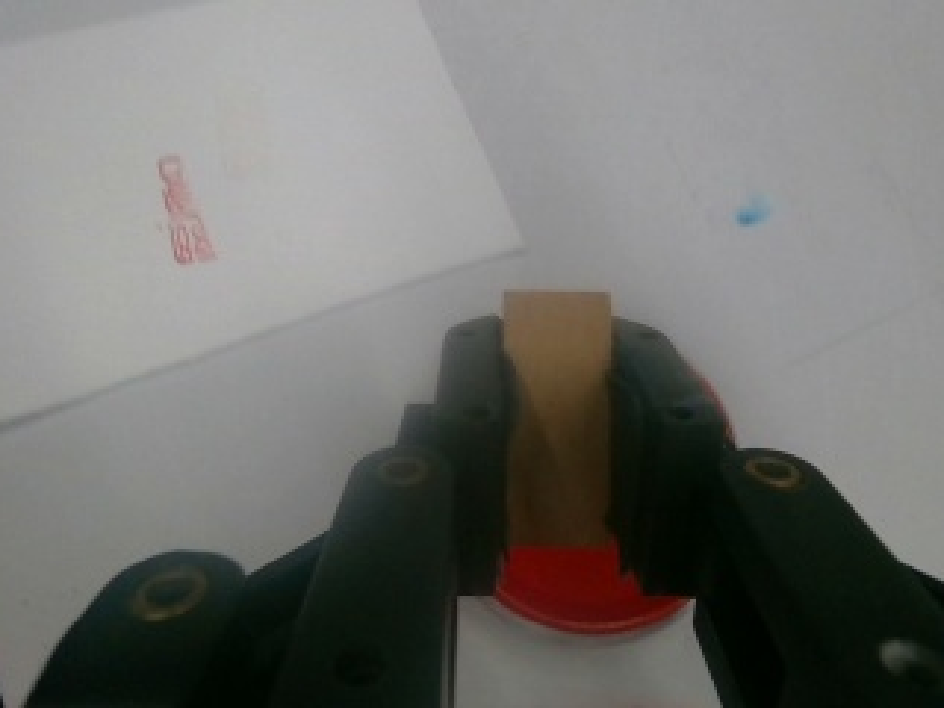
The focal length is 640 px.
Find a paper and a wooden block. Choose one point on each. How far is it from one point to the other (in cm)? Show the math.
Paper: at (202, 169), depth ≈ 17.6 cm
Wooden block: at (556, 323), depth ≈ 9.4 cm
Difference in the image plane ≈ 10.1 cm
Depth difference = 17.6 - 9.4 = 8.2 cm
Distance = √(difference in the image plane² + depth difference²) = √(10.1² + 8.2²) = 13.0 cm
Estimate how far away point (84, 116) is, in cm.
17.6
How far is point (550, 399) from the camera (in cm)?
9.3
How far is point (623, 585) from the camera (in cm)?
15.0
